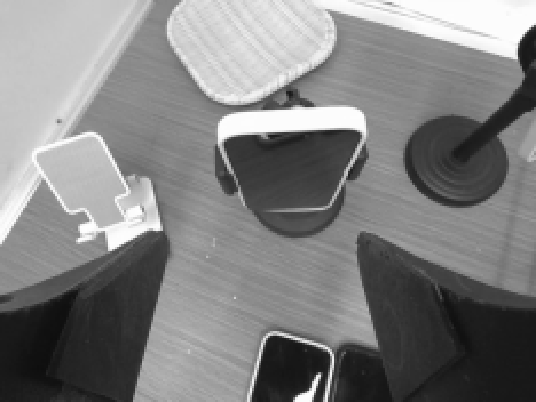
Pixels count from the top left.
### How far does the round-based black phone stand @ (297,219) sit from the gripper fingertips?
The round-based black phone stand @ (297,219) is 8.6 inches away.

